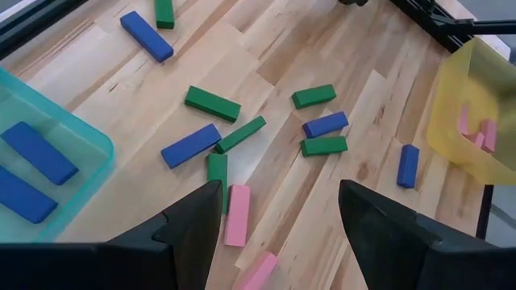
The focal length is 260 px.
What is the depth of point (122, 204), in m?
0.300
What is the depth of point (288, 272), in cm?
34.1
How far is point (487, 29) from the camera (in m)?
0.526
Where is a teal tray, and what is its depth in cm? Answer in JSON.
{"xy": [85, 145], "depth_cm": 30.3}
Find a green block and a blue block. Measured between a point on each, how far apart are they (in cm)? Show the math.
Green block: pixel (214, 105), depth ≈ 35.6 cm
Blue block: pixel (135, 24), depth ≈ 35.0 cm
Gap in the image plane ≈ 15.2 cm
Depth gap = 35.6 - 35.0 = 0.6 cm
Distance = sqrt(gap in the image plane^2 + depth gap^2) = sqrt(15.2^2 + 0.6^2) = 15.2 cm
